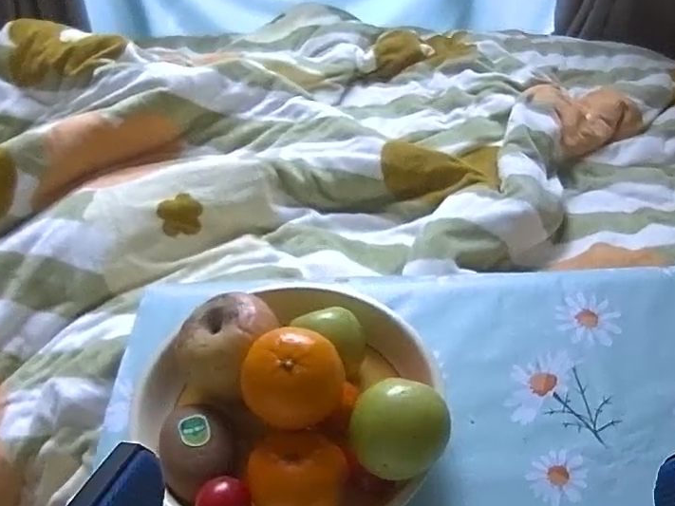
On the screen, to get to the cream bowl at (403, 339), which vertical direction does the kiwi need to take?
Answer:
Up
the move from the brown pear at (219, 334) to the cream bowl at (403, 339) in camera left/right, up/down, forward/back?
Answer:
Right 4.4 inches; down 0.2 inches; forward 1.9 inches
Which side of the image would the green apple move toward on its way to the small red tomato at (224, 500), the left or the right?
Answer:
Left
